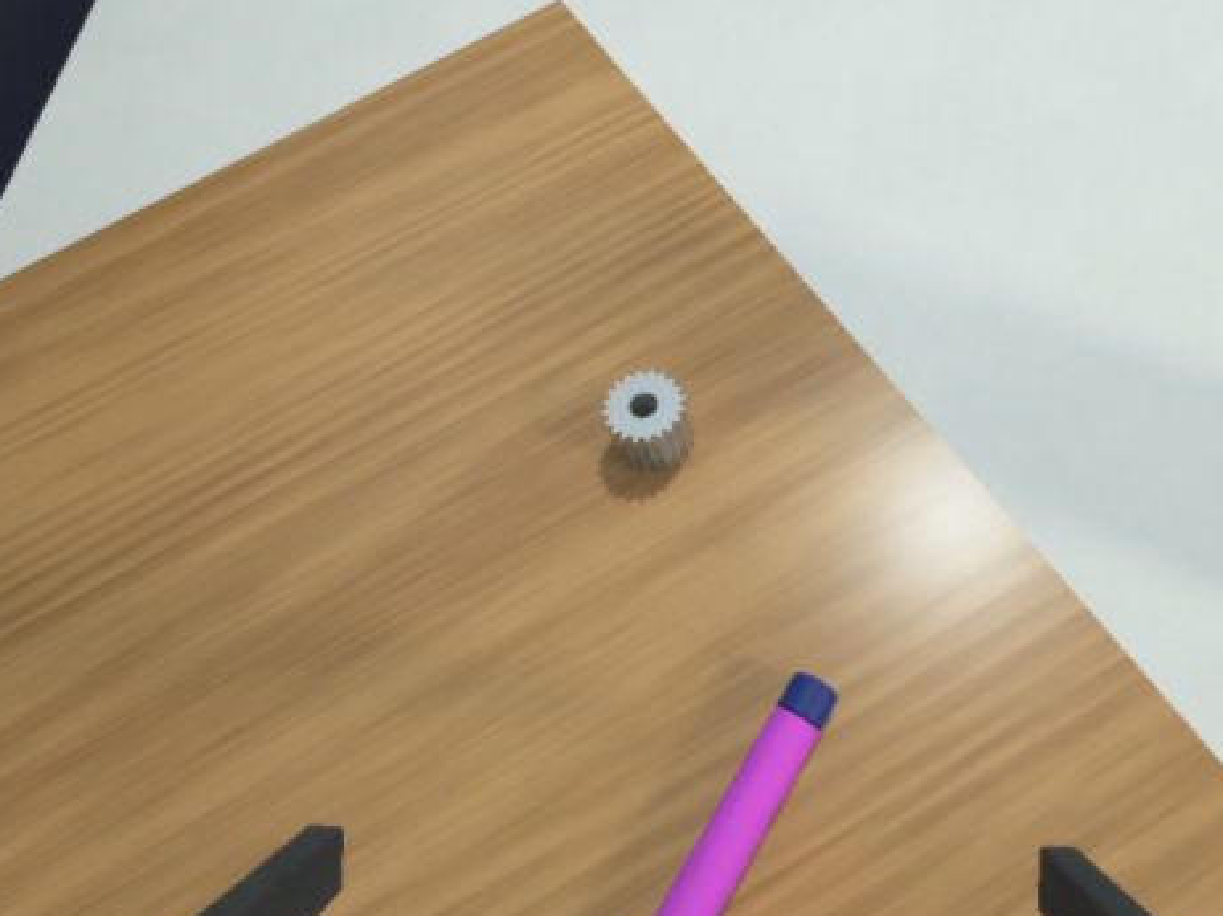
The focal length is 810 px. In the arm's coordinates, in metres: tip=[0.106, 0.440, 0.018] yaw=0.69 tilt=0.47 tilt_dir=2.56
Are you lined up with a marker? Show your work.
Marker: pixel (705, 882)
Spot straight below the gripper: (724, 875)
Error right in the picture ≈ -0.004 m
Error up in the picture ≈ -0.002 m
Picture right, in the arm's axes = (cos(yaw), sin(yaw)) = (cos(0.69), sin(0.69)) = (0.771, 0.637)
Picture up, in the arm's axes = (-sin(yaw), cos(yaw)) = (-0.637, 0.771)
Move = error right × picture right + error up × picture up = -0.004 × (0.771, 0.637) + (-0.002) × (-0.637, 0.771) = (-0.002, -0.004) m
Target = tip + move = (0.106, 0.440) + (-0.002, -0.004) = (0.104, 0.436) m
Length of the move = √((-0.002)² + (-0.004)²) = 0.004 m
Lined up (within 0.02 m)? 0.004 < 0.02, so yes
